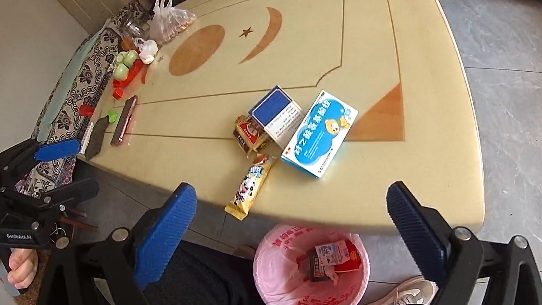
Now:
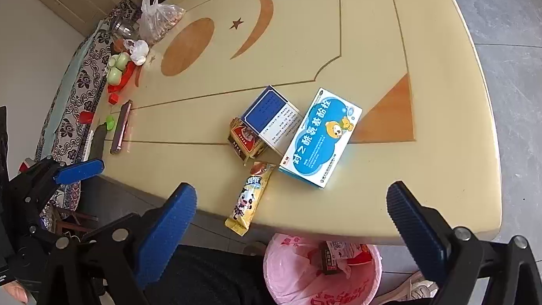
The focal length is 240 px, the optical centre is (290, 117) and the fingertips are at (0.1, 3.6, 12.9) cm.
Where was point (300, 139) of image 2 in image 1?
[302, 133]
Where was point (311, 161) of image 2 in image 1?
[311, 153]
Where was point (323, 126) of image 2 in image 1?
[322, 123]
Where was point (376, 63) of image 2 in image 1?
[372, 73]
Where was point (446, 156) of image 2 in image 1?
[432, 155]
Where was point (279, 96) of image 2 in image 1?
[285, 95]
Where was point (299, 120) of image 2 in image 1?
[301, 118]
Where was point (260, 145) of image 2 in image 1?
[264, 139]
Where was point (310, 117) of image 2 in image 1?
[311, 114]
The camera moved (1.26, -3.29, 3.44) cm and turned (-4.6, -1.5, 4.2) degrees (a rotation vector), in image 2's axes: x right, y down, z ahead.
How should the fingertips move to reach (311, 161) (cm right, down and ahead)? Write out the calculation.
In image 1: (311, 153)
Lens distortion: small
With the camera's turn undone = (311, 153) rotated by (4.6, 1.5, -4.2) degrees = (319, 132)
Shift in y = 132 - 161 = -29 px
Pixels from centre = 132 - 117 = 15 px
Depth = (focal length * move down - pixels from centre * move ahead) / shift = (240 * (-3.29) - 15 * 3.44) / (-29) = (-789.6 - 51.6) / (-29) = -841.2 / (-29) = 29.0 cm
Right of the camera = (x - centre x) * depth / focal length = (311 - 290) * 29.0 / 240 = 2.5 cm
Down from the camera = (y - centre y) * depth / focal length = (161 - 117) * 29.0 / 240 = 5.3 cm
Offset = (right, down, depth) - fingertips = (2.5, 5.3, 29.0) - (0.1, 3.6, 12.9) = (2.4, 1.7, 16.1) cm
Between the fingers? no
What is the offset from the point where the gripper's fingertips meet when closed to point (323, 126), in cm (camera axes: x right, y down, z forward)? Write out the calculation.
In image 1: (322, 123)
Lens distortion: small
With the camera's turn undone = (322, 123) rotated by (4.6, 1.5, -4.2) degrees = (328, 101)
Shift in y = 101 - 126 = -25 px
Pixels from centre = 101 - 117 = -16 px
Depth = (focal length * move down - pixels from centre * move ahead) / shift = (240 * (-3.29) - (-16) * 3.44) / (-25) = (-789.6 - (-55.04)) / (-25) = -734.56 / (-25) = 29.4 cm
Right of the camera = (x - centre x) * depth / focal length = (323 - 290) * 29.4 / 240 = 4.0 cm
Down from the camera = (y - centre y) * depth / focal length = (126 - 117) * 29.4 / 240 = 1.1 cm
Offset = (right, down, depth) - fingertips = (4.0, 1.1, 29.4) - (0.1, 3.6, 12.9) = (3.9, -2.5, 16.5) cm
Between the fingers? no
